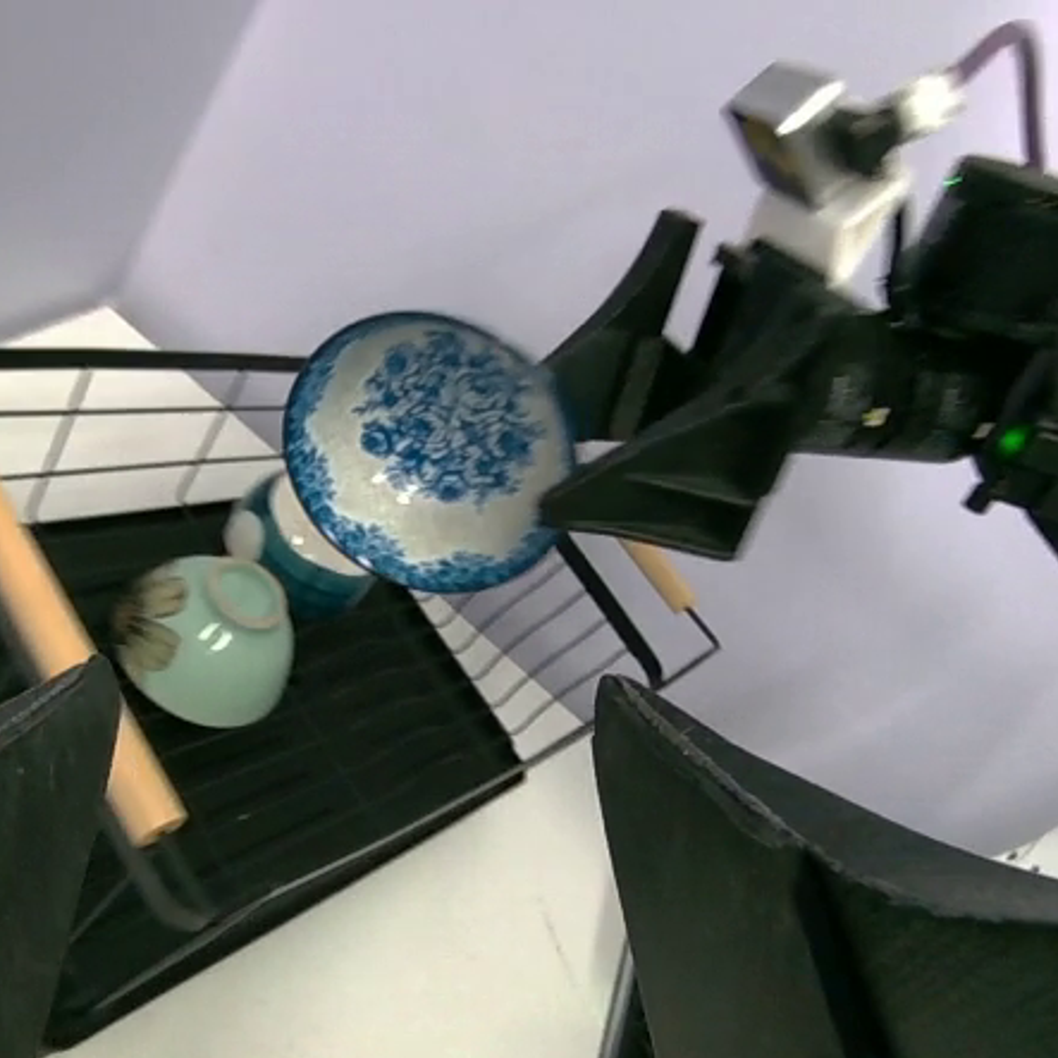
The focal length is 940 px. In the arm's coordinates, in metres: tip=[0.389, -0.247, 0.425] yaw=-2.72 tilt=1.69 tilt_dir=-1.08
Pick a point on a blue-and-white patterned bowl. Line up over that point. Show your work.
Blue-and-white patterned bowl: pixel (428, 435)
Spot straight below the gripper: below the image
Error right in the image ≈ 0.058 m
Error up in the image ≈ 0.194 m
Image right, in the arm's axes = (cos(yaw), sin(yaw)) = (cos(-2.72), sin(-2.72)) = (-0.912, -0.409)
Image up, in the arm's axes = (-sin(yaw), cos(yaw)) = (0.409, -0.912)
Move = error right × image right + error up × image up = 0.058 × (-0.912, -0.409) + 0.194 × (0.409, -0.912) = (0.026, -0.201) m
Goal = tip + move = (0.389, -0.247) + (0.026, -0.201) = (0.415, -0.448) m
Distance to move = √(0.026² + (-0.201)²) = 0.203 m
Lined up before moving (within 0.02 m)? 0.203 ≥ 0.02, so no
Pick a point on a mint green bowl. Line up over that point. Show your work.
Mint green bowl: pixel (199, 626)
Spot straight below the gripper: below the image
Error right in the image ≈ 0.051 m
Error up in the image ≈ 0.287 m
Image right, in the arm's axes = (cos(yaw), sin(yaw)) = (cos(-2.72), sin(-2.72)) = (-0.912, -0.409)
Image up, in the arm's axes = (-sin(yaw), cos(yaw)) = (0.409, -0.912)
Move = error right × image right + error up × image up = 0.051 × (-0.912, -0.409) + 0.287 × (0.409, -0.912) = (0.071, -0.283) m
Goal = tip + move = (0.389, -0.247) + (0.071, -0.283) = (0.460, -0.530) m
Distance to move = √(0.071² + (-0.283)²) = 0.292 m
Lined up before moving (within 0.02 m)? 0.292 ≥ 0.02, so no
